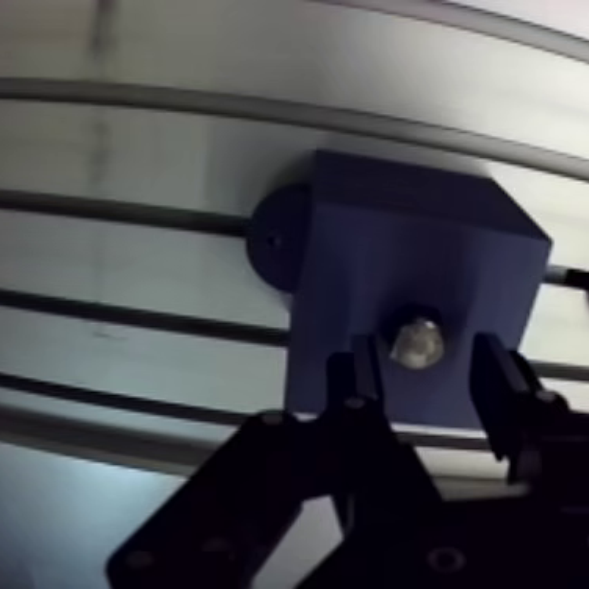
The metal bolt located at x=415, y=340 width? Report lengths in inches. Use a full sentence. A grasp on the metal bolt located at x=415, y=340 requires a jaw opening of about 0.6 in.
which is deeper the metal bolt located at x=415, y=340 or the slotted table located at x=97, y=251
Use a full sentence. Given the metal bolt located at x=415, y=340 and the slotted table located at x=97, y=251, the farther one from the lens is the slotted table.
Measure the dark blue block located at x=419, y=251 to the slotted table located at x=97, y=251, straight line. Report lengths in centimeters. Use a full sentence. The estimated distance from the slotted table located at x=97, y=251 to the dark blue block located at x=419, y=251 is 14.6 cm.
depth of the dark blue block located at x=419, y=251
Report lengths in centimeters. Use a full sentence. The z-distance from the camera to the dark blue block located at x=419, y=251 is 17.8 cm.
